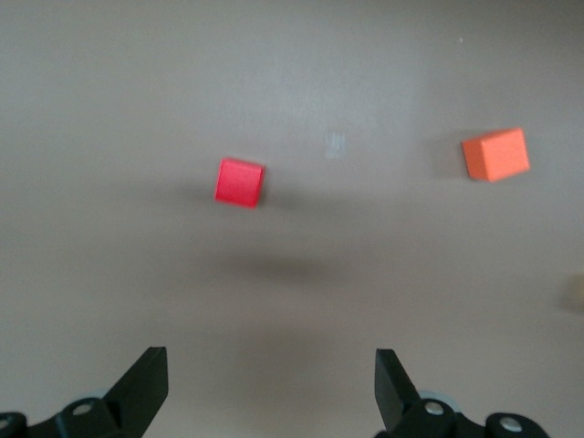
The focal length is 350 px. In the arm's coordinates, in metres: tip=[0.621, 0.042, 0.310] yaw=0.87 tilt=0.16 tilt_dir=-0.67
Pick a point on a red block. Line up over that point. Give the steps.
Red block: at (240, 178)
Where the gripper would land: (285, 213)
Gap right in the picture ≈ -0.052 m
Gap up in the picture ≈ 0.051 m
Picture right, in the arm's axes = (cos(yaw), sin(yaw)) = (cos(0.87), sin(0.87)) = (0.645, 0.764)
Picture up, in the arm's axes = (-sin(yaw), cos(yaw)) = (-0.764, 0.645)
Move = gap right × picture right + gap up × picture up = -0.052 × (0.645, 0.764) + 0.051 × (-0.764, 0.645) = (-0.073, -0.007) m
Target = tip + move = (0.621, 0.042) + (-0.073, -0.007) = (0.548, 0.035) m
Length of the move = √((-0.073)² + (-0.007)²) = 0.073 m
Already lined up (within 0.02 m)? 0.073 ≥ 0.02, so no
